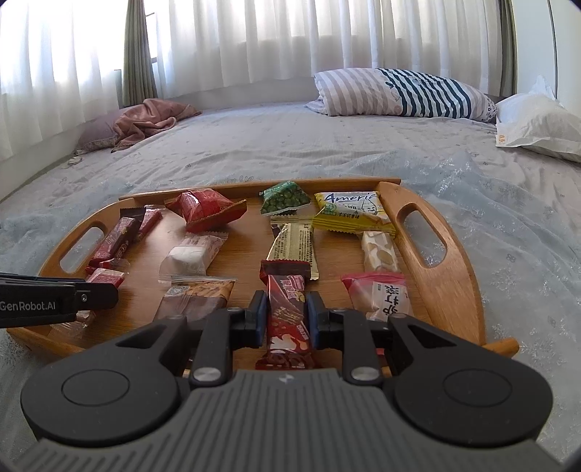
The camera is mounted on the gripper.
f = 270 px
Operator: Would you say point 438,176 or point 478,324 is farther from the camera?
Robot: Point 438,176.
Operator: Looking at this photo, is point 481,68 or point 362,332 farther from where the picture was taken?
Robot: Point 481,68.
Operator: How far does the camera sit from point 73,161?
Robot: 32.3 inches.
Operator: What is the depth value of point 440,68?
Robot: 47.3 inches.
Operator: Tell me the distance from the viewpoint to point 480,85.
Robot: 46.7 inches.
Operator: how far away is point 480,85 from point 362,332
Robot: 73.7 inches.
